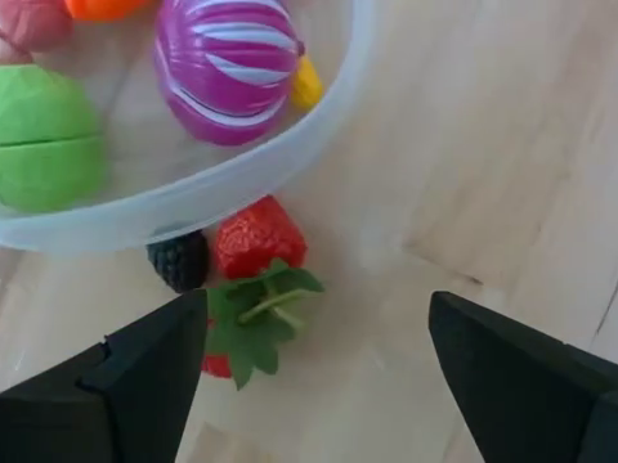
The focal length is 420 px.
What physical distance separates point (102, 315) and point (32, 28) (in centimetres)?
10.7

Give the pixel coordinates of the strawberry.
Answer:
[254,245]

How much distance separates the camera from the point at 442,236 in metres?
0.17

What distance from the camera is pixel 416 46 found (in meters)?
0.18

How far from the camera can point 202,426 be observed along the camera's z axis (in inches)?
5.97

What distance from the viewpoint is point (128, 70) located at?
6.58 inches

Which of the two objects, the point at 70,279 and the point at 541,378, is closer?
the point at 541,378

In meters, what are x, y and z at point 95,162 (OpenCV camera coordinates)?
(-0.077, -0.025, 0.145)

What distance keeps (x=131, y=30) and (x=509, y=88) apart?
16.1 cm

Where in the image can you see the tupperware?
[241, 181]

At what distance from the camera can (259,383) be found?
0.16 metres

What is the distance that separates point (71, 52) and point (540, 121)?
0.20 meters

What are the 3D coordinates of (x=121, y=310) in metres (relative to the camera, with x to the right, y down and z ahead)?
(-0.072, 0.030, 0.154)

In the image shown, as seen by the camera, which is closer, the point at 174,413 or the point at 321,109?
the point at 174,413

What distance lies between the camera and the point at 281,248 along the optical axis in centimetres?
14.3

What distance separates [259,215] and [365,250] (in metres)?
0.05

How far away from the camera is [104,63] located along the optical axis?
0.17 m

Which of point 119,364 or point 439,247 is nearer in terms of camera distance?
point 119,364

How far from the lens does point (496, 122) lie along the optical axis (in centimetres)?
18.0
